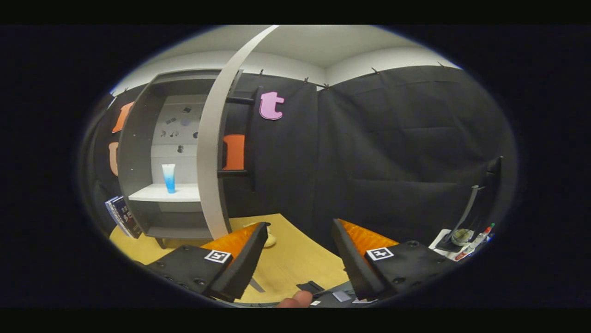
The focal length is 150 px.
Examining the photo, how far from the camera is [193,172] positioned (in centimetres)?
67.8

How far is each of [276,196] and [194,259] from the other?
1.001 metres

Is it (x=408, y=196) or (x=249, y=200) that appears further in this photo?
(x=249, y=200)

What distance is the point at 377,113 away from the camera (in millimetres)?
822

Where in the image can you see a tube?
(169,177)

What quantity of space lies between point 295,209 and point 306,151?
507 mm

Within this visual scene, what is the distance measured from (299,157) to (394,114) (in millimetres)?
747

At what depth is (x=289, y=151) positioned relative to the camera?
3.499 ft

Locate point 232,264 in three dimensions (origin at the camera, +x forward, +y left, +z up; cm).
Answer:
(6.9, 4.0, -6.4)

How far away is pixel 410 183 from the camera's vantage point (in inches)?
26.20

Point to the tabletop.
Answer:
(296, 259)

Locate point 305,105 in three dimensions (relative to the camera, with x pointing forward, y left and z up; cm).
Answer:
(109.1, -5.7, 61.1)

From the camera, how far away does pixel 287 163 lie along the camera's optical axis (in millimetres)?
1068

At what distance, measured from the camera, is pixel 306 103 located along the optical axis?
1093mm

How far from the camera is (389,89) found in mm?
721

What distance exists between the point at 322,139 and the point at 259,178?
586 mm

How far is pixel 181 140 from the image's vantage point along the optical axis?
0.623m

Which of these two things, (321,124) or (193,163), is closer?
(193,163)
